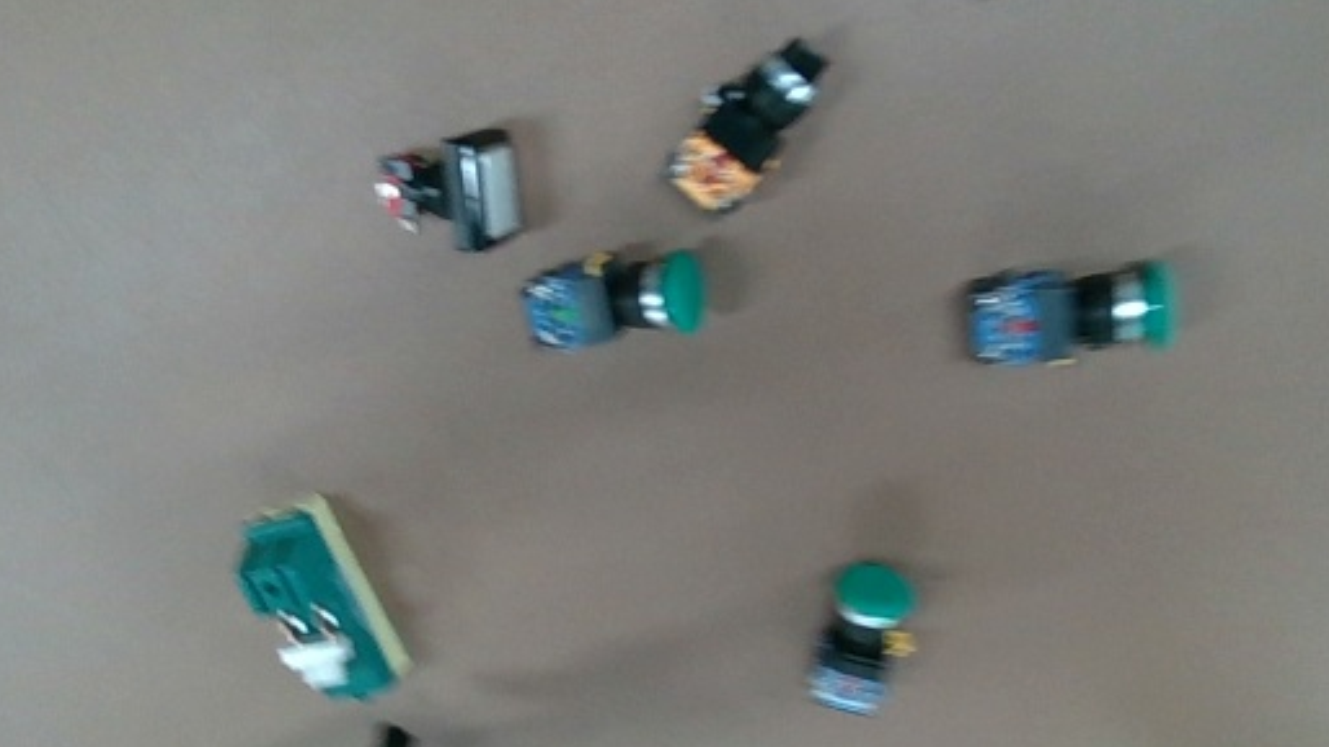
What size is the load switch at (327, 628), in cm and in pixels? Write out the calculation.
True size ≈ 12.1 cm
Edges: (268, 516), (365, 698)
Size in the image = √((365 - 268)² + (698 - 516)²) = 206 px
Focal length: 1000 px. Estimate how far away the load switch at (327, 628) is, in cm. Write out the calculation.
Distance = focal length × true size / size in the image = 1000 × 12.1 / 206 = 58.7 cm
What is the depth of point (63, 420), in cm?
58.1
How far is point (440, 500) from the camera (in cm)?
55.2
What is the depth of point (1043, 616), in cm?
50.9
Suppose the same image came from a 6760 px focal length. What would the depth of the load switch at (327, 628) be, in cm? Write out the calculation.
Distance = focal length × true size / size in the image = 6760 × 12.1 / 206 = 397.1 cm
